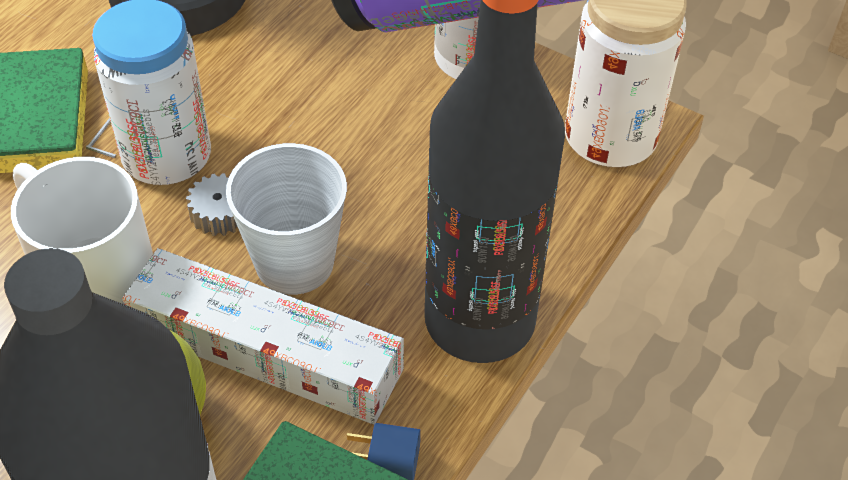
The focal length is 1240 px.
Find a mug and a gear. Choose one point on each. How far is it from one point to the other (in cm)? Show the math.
Mug: pixel (83, 218), depth ≈ 85.4 cm
Gear: pixel (211, 206), depth ≈ 87.4 cm
Gap in the image plane ≈ 8.5 cm
Depth gap = 87.4 - 85.4 = 2.0 cm
Total distance = √(gap in the image plane² + depth gap²) = √(8.5² + 2.0²) = 8.7 cm
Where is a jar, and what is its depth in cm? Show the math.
Pixel: (152, 91)
Edge pixels: (106, 103), (198, 80)
Apparent span = √((198 - 106)² + (103 - 80)²) = 95 px
Real span ≈ 6.4 cm
Depth = focal length × real span / apparent span = 1240 × 6.4 / 95 = 83.5 cm
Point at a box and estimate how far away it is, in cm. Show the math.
Pixel: (271, 335)
Edge pixels: (133, 282), (395, 384)
Apparent span = √((395 - 133)² + (384 - 282)²) = 281 px
Real span ≈ 18.3 cm
Depth = focal length × real span / apparent span = 1240 × 18.3 / 281 = 80.8 cm
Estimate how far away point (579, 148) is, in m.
0.921
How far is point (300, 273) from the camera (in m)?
0.826
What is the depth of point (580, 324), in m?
1.955
